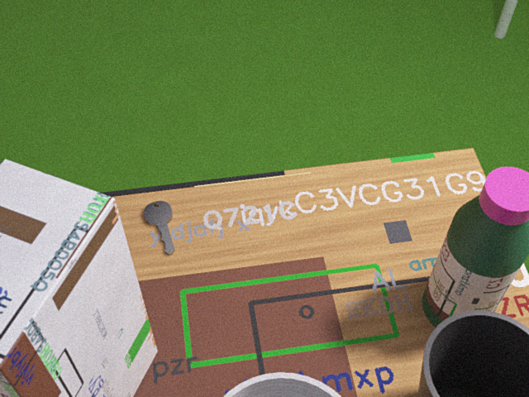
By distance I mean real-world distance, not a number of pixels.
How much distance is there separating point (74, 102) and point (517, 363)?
4.865 ft

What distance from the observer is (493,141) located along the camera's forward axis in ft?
5.40

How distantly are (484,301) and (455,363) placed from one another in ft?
0.14

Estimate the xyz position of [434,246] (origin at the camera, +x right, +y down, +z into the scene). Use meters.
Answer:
(0.125, 0.036, 0.513)

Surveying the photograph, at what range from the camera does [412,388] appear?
0.45 meters

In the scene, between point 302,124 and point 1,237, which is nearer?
point 1,237

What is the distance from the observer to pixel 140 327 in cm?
41.5

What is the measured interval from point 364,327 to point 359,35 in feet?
4.90

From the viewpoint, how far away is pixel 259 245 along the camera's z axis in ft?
1.68

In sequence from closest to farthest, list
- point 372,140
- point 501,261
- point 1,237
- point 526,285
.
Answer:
point 1,237, point 501,261, point 526,285, point 372,140

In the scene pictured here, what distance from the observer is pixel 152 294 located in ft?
1.60

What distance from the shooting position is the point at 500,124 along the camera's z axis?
1678mm

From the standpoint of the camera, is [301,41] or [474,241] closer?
[474,241]

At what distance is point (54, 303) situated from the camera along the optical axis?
0.30m

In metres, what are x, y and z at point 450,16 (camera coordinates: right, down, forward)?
(0.511, -0.497, 1.911)

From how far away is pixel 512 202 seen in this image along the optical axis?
1.216ft

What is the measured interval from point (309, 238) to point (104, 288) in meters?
0.20
